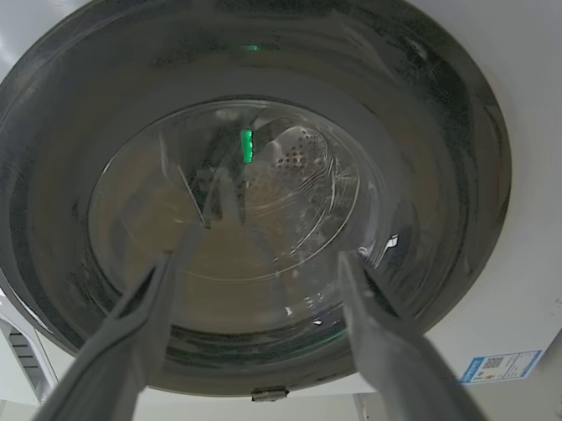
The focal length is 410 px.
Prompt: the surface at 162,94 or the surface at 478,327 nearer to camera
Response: Between the surface at 162,94 and the surface at 478,327, the one closer to the camera is the surface at 162,94.

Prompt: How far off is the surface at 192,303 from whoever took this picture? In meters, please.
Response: Relative to the camera, the surface at 192,303 sits at a depth of 0.494 metres.

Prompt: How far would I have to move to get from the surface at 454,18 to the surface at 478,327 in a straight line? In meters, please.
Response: The distance separating the surface at 454,18 and the surface at 478,327 is roughly 0.399 metres.

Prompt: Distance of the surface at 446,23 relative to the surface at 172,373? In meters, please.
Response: The segment joining the surface at 172,373 and the surface at 446,23 has a length of 0.465 metres.

